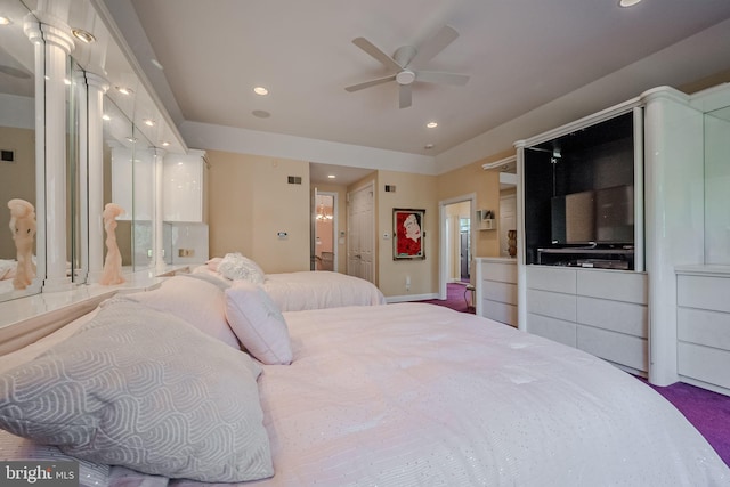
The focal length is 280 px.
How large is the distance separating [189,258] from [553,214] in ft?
15.5

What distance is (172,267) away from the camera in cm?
292

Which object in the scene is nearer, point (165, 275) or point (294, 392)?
point (294, 392)

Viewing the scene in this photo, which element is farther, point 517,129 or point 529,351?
point 517,129

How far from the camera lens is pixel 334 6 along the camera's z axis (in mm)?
2072

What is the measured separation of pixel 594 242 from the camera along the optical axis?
275cm

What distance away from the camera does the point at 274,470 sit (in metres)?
0.57

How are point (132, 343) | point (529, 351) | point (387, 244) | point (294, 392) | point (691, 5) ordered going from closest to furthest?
point (132, 343) → point (294, 392) → point (529, 351) → point (691, 5) → point (387, 244)

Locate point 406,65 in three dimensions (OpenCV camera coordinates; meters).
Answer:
(0.40, -1.70, 2.65)

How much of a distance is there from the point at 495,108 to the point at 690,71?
1.71 m

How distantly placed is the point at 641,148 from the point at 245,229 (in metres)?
4.70

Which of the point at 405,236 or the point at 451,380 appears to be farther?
the point at 405,236

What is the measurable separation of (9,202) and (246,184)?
338 centimetres

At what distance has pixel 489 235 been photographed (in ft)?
14.4

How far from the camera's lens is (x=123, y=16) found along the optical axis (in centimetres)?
200

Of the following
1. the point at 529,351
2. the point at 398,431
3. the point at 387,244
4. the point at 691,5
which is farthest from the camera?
the point at 387,244

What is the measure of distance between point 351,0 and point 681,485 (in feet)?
9.65

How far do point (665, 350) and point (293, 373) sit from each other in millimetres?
2773

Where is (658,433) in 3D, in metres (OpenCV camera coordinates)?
(0.88, 0.57, 0.83)

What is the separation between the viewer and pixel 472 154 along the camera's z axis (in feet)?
15.5

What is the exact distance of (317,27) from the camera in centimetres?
229

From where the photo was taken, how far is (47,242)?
131cm

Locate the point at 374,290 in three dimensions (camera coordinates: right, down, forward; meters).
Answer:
(0.11, 0.54, 3.21)
